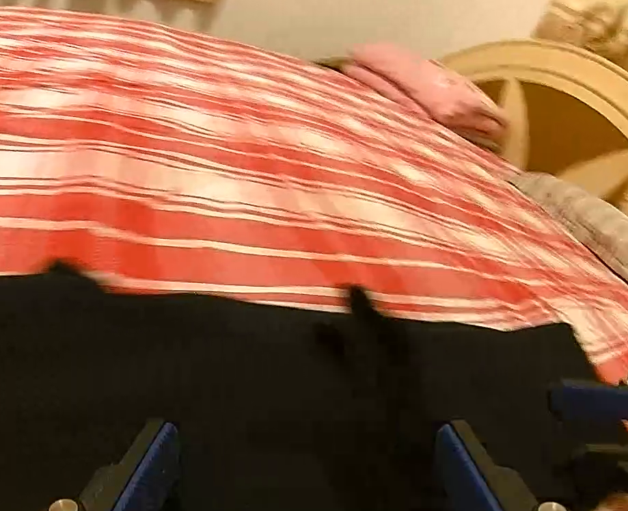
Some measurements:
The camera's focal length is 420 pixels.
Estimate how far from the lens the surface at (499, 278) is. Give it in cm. Approx. 39.3 cm.
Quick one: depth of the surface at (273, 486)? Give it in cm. Approx. 13.0 cm.
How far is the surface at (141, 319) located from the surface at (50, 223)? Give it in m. Approx. 0.102 m.
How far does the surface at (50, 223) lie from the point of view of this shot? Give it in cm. Approx. 20.0 cm.
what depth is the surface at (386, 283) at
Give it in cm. Approx. 28.7 cm.
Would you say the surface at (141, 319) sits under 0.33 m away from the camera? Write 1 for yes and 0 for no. 1
